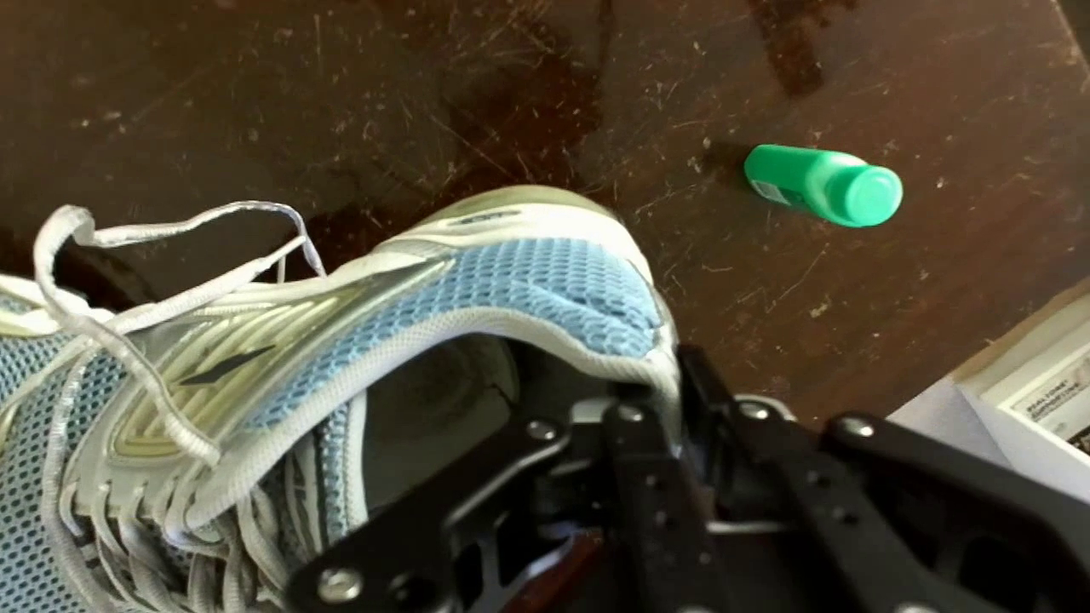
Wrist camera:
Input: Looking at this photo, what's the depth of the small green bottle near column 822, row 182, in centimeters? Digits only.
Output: 26.2
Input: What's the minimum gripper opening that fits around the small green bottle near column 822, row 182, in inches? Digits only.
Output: 1.1
